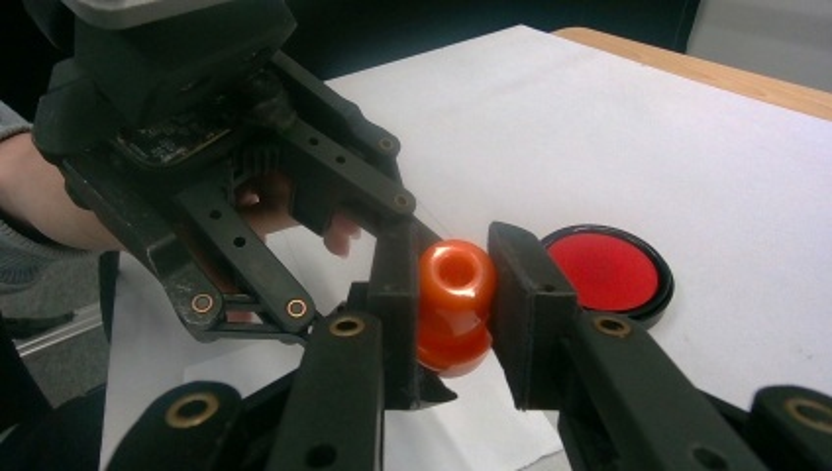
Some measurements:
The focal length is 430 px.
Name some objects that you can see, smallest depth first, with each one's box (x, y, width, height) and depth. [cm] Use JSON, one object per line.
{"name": "red round disc", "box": [547, 232, 112, 80], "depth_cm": 21.4}
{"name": "white paper sheet", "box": [102, 27, 730, 436], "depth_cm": 35.1}

